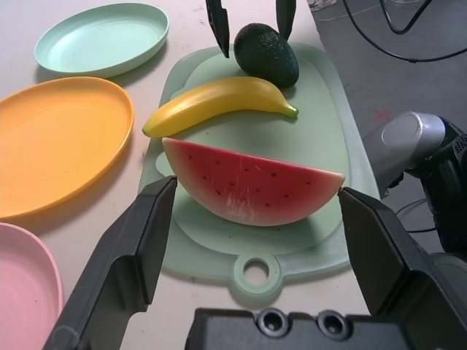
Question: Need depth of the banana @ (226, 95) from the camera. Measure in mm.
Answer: 279 mm

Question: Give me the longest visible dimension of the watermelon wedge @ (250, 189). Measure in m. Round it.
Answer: 0.11 m

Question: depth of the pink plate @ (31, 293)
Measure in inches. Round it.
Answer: 8 in

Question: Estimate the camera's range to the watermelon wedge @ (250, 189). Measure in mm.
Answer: 198 mm

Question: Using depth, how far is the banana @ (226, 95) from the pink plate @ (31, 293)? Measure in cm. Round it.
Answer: 23 cm

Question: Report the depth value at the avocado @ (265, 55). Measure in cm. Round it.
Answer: 30 cm

